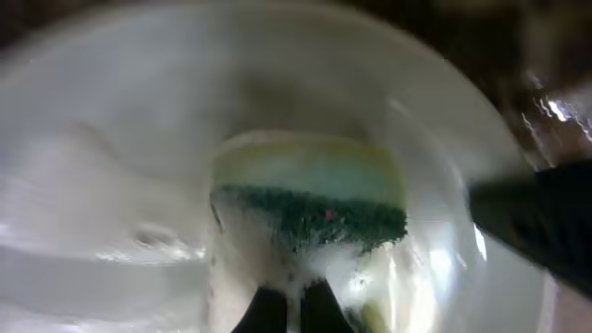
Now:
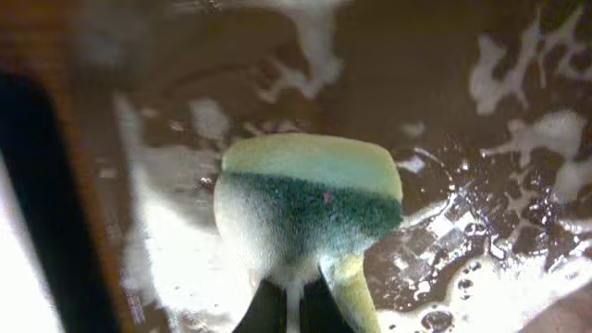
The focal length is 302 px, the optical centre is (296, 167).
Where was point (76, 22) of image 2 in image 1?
out of view
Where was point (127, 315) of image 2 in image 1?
out of view
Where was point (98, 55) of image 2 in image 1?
out of view
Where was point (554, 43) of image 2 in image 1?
out of view
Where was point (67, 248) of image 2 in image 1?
out of view
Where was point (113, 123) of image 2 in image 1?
out of view
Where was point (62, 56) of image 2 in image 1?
out of view
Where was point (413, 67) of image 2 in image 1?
out of view
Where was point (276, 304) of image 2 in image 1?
on the gripper
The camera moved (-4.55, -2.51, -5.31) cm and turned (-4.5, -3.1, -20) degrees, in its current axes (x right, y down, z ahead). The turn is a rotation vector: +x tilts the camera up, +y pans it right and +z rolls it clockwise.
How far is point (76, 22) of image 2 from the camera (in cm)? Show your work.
Same point in image 1: out of view, so can't triangulate
Depth by eye: about 12.4 cm
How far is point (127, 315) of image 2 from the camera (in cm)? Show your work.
Same point in image 1: out of view, so can't triangulate
Depth by eye: about 17.0 cm
